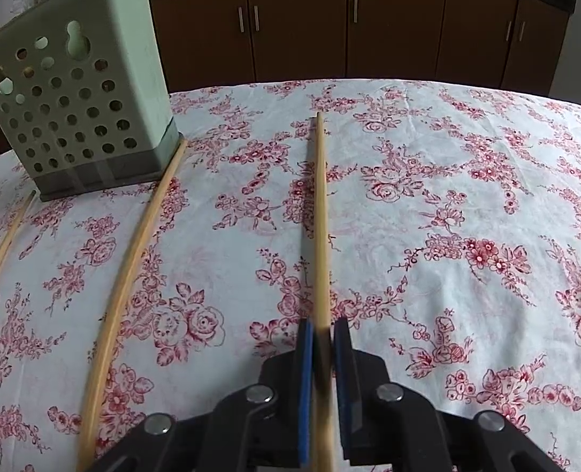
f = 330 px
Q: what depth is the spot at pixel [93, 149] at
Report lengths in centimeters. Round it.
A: ~19 cm
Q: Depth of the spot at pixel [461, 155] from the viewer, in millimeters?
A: ~209 mm
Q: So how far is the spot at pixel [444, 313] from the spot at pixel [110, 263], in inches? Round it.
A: ~7 in
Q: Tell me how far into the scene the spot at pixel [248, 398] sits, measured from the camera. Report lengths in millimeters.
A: ~76 mm
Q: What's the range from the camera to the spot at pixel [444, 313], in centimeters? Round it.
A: ~13 cm
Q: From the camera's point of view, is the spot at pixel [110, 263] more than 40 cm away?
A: nope
